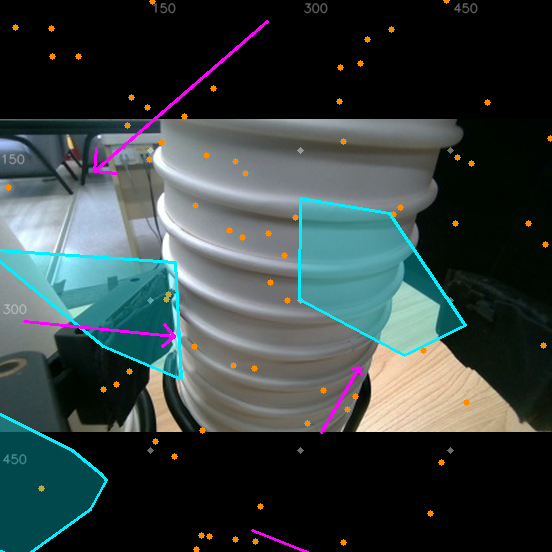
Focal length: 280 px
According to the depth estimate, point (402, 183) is 2.2 in from the camera.
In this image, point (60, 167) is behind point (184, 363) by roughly 115.6 in.
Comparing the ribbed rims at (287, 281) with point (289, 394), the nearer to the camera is the ribbed rims at (287, 281).
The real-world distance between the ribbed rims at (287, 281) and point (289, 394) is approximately 1.6 in.
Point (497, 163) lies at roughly 35.2 in from the camera.
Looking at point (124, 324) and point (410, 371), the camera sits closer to point (124, 324).
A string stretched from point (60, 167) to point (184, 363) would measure 154.1 in.
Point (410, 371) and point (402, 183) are 11.8 in apart.
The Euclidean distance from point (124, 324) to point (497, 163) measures 46.2 in.
